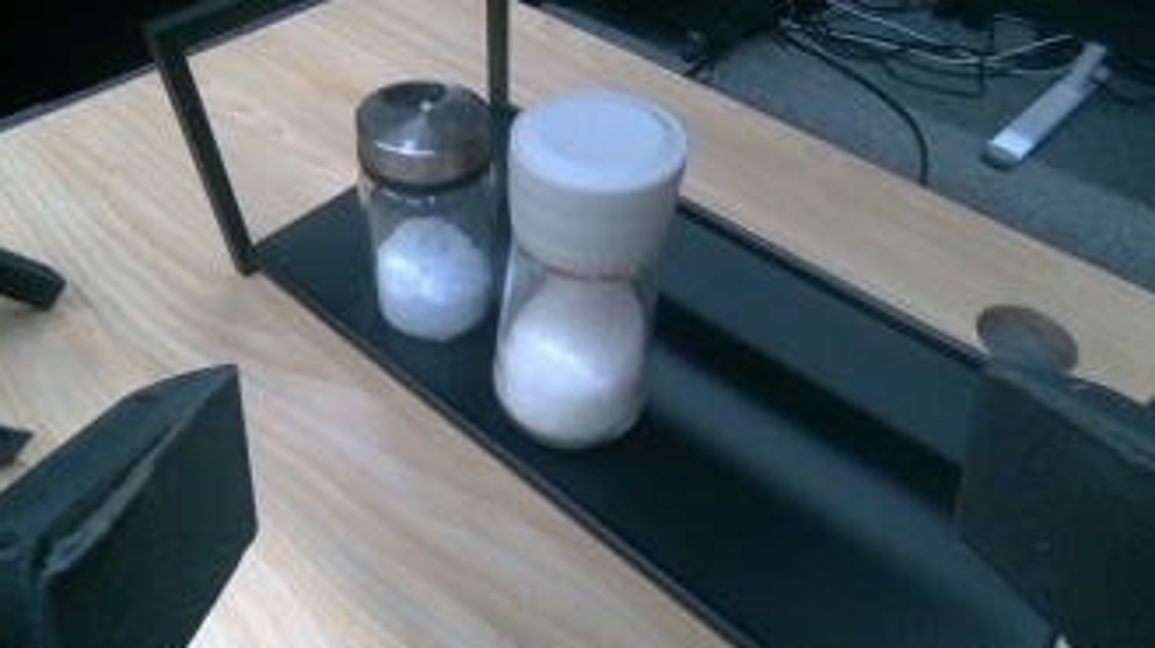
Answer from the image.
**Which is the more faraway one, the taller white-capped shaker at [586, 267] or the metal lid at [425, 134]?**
metal lid

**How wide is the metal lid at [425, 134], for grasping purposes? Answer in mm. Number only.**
50

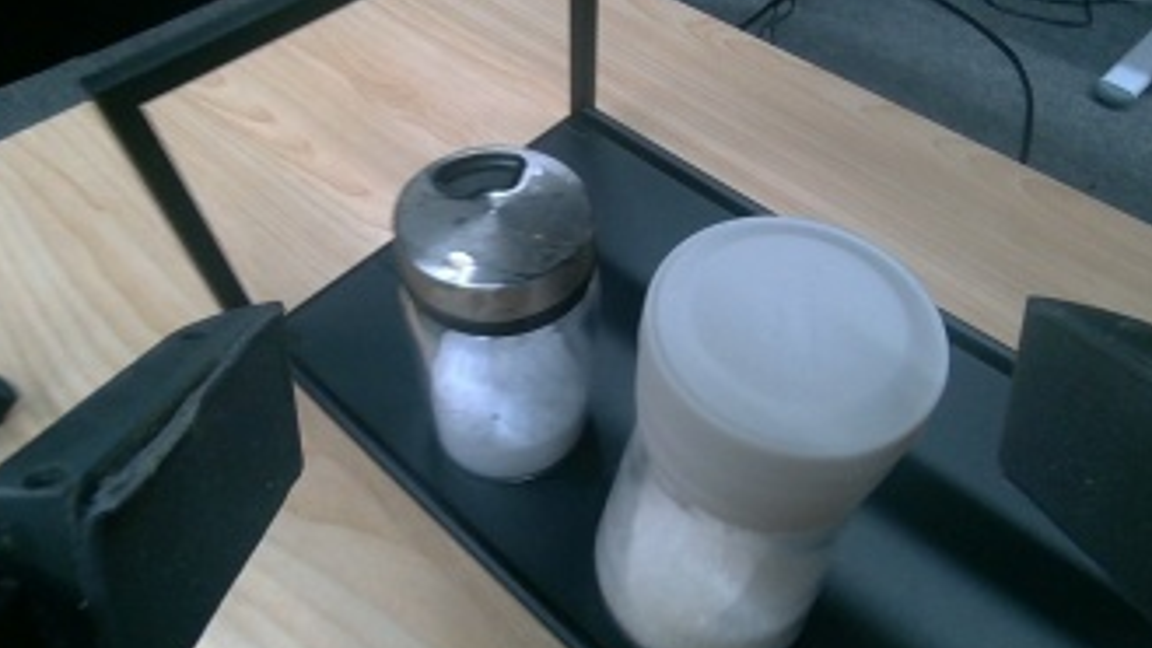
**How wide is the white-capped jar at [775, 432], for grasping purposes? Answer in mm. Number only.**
48

